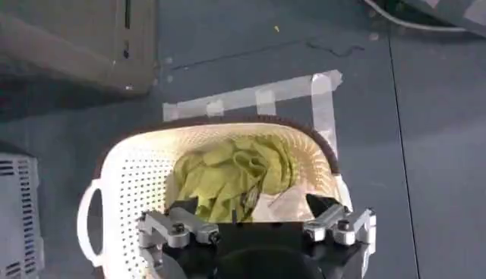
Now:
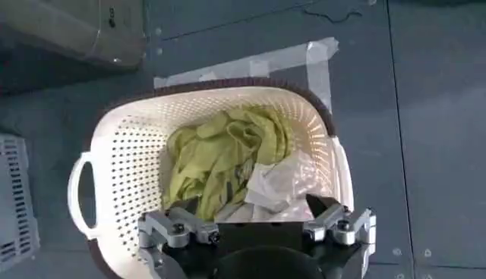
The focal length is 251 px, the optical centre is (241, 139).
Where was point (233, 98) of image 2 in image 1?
[239, 130]
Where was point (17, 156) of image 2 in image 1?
[28, 176]
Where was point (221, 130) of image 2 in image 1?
[227, 158]
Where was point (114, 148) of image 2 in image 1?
[123, 175]
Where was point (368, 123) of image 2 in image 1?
[372, 153]
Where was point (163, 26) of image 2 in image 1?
[174, 55]
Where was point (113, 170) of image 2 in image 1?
[121, 197]
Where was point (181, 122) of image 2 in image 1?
[188, 148]
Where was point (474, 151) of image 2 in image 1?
[480, 185]
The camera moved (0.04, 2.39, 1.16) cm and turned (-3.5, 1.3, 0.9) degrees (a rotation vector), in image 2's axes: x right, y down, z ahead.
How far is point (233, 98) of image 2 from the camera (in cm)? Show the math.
Same point in image 1: (239, 130)
Lens distortion: small
Without the rotation = (239, 130) rotated by (3.5, -1.3, -0.9) degrees = (233, 115)
Disparity in y = 115 - 98 = 17 px
Pixels from centre = 115 - 139 = -24 px
Depth = (focal length × move down - pixels from centre × move ahead) / disparity = (251 × 2.39 - (-24) × 1.16) / 17 = (599.89 - (-27.84)) / 17 = 627.73 / 17 = 36.9 cm
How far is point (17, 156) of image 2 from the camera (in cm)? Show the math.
Same point in image 1: (28, 176)
Lens distortion: small
Without the rotation = (28, 176) rotated by (3.5, -1.3, -0.9) degrees = (20, 164)
Disparity in y = 164 - 156 = 8 px, too small to triangulate
Depth by eye ≈ 67.3 cm
